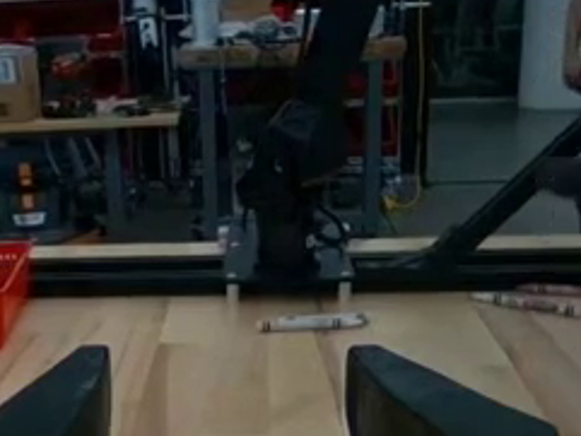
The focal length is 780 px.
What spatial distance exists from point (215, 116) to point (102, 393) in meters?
2.384

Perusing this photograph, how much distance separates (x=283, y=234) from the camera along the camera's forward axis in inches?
30.01

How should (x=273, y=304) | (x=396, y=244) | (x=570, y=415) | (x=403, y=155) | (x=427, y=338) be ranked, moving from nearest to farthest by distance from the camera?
(x=570, y=415), (x=427, y=338), (x=273, y=304), (x=396, y=244), (x=403, y=155)

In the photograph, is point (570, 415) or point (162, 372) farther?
point (162, 372)

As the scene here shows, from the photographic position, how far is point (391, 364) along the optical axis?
0.098 metres

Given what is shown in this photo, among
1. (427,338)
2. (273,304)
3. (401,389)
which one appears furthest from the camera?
(273,304)

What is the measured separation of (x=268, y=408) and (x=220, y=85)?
1.982m

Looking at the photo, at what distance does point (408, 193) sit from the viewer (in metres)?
3.698

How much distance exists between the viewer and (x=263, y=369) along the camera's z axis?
606mm

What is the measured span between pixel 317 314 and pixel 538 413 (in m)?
0.228

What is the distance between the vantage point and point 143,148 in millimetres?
3176

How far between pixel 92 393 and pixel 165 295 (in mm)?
688

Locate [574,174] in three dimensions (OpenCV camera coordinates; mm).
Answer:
(183, -28, 543)

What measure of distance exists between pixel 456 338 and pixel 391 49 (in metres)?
2.034

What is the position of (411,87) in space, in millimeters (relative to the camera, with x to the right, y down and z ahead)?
(539, -597, 3749)

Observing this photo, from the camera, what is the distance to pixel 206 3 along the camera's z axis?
236.3 cm

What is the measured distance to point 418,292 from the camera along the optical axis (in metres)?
0.770

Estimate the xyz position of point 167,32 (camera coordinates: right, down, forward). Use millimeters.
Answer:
(-414, -617, 2595)

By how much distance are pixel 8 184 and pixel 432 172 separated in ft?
6.996

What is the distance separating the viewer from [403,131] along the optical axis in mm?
3776

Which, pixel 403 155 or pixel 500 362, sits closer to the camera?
pixel 500 362

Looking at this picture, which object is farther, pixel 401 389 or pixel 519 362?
pixel 519 362

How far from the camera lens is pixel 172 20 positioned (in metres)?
2.569
